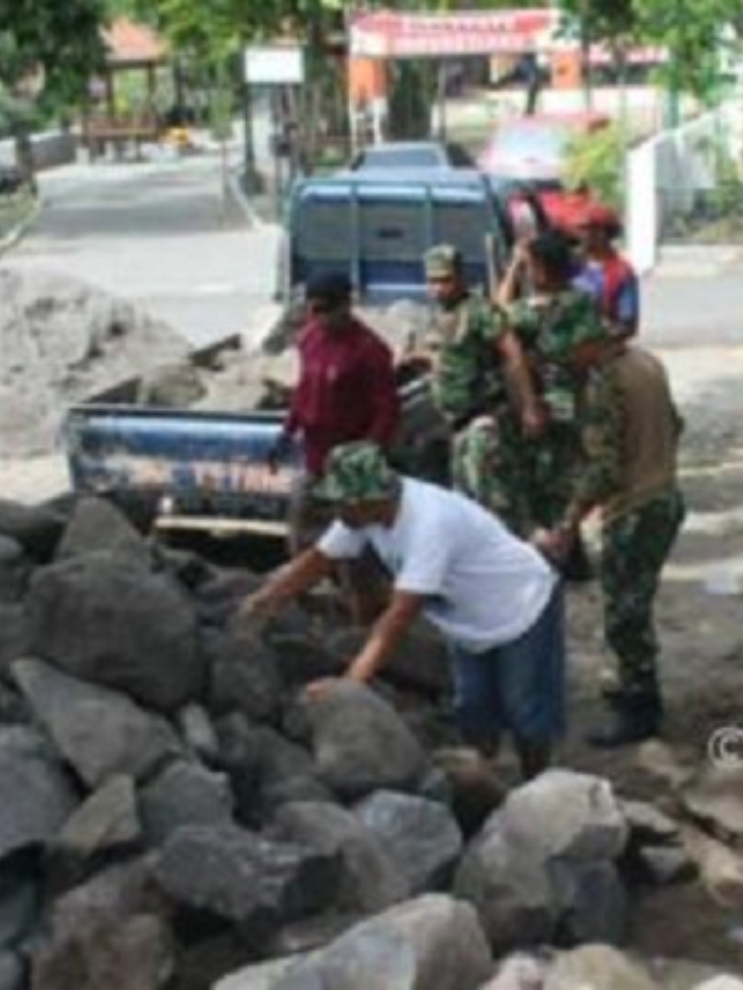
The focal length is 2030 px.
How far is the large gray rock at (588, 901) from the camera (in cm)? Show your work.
Edge pixels: (588, 860), (588, 942)
True span ~ 21.9 cm
Span in pixels = 942 - 860 = 82 px
Depth = focal length * true span / span in pixels = 2030 * 21.9 / 82 = 542.2 cm
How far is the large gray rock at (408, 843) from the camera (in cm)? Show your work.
Edge pixels: (377, 790), (447, 887)
True span ~ 32.6 cm
Span in pixels = sqrt((447 - 377)**2 + (887 - 790)**2) = 120 px
Depth = focal length * true span / span in pixels = 2030 * 32.6 / 120 = 551.5 cm
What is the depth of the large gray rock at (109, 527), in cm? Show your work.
Edge pixels: (54, 551), (151, 551)
True span ~ 34.1 cm
Span in pixels = 151 - 54 = 97 px
Depth = focal length * true span / span in pixels = 2030 * 34.1 / 97 = 713.6 cm
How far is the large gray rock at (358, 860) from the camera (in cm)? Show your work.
Edge pixels: (290, 801), (387, 907)
True span ~ 37.7 cm
Span in pixels = sqrt((387 - 290)**2 + (907 - 801)**2) = 144 px
Depth = focal length * true span / span in pixels = 2030 * 37.7 / 144 = 531.5 cm
